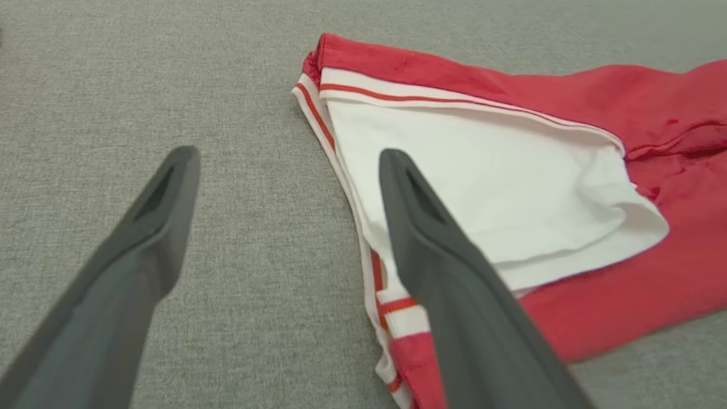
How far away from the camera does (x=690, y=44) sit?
44.6 centimetres

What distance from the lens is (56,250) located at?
0.572 ft

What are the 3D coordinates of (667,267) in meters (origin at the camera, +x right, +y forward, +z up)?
(0.133, 0.231, -0.026)

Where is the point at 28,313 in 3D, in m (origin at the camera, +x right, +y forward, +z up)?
(-0.127, 0.158, -0.043)

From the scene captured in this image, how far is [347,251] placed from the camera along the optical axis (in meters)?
0.209

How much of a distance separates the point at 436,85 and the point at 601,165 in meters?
0.089

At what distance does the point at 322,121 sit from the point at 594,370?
0.528 feet

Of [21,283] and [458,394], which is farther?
[21,283]

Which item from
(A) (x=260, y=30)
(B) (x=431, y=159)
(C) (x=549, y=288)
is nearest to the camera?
(C) (x=549, y=288)

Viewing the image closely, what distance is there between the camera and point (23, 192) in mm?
185

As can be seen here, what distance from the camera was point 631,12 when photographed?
19.02 inches

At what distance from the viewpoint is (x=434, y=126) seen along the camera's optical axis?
24.7cm

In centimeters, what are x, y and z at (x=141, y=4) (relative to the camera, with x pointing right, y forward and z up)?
(-17.2, 31.3, 15.6)

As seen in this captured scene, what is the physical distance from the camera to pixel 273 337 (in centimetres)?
18.1

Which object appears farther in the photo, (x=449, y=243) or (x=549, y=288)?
(x=549, y=288)

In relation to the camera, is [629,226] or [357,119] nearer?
[629,226]

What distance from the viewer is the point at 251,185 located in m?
0.217

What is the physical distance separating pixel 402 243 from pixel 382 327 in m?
0.098

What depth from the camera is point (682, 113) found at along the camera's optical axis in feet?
0.978

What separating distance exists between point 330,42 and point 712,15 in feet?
1.705

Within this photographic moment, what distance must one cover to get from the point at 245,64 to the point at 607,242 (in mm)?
215

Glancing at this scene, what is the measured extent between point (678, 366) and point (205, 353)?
196 mm

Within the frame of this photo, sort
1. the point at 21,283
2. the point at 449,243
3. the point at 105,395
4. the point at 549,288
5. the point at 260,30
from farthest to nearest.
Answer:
1. the point at 260,30
2. the point at 549,288
3. the point at 21,283
4. the point at 449,243
5. the point at 105,395
